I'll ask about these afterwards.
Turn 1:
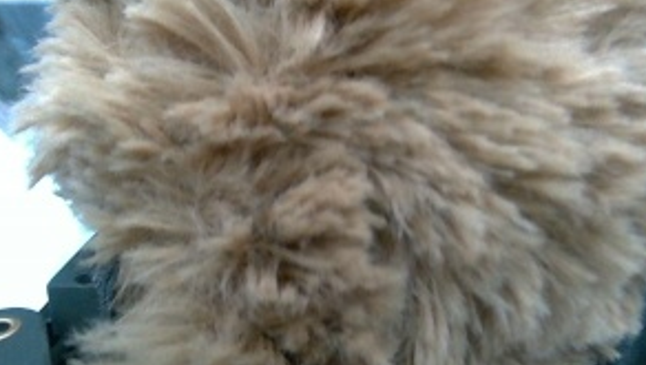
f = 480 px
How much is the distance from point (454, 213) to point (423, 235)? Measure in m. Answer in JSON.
{"result_m": 0.005}
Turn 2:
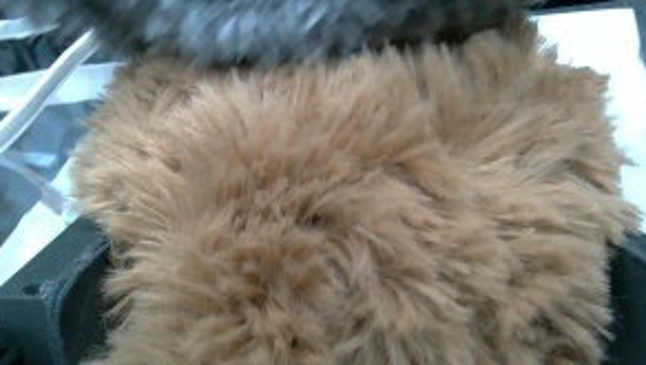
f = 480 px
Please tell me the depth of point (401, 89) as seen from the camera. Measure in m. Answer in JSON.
{"result_m": 0.071}
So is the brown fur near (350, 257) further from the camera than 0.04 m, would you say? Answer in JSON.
{"result": true}
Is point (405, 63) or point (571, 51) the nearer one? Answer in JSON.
{"result": "point (405, 63)"}
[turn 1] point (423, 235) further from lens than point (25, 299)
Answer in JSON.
{"result": false}
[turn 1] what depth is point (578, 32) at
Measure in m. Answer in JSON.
{"result_m": 0.061}
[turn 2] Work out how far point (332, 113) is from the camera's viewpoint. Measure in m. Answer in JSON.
{"result_m": 0.070}
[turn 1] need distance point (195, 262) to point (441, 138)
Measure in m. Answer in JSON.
{"result_m": 0.034}
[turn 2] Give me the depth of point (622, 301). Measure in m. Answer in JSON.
{"result_m": 0.078}
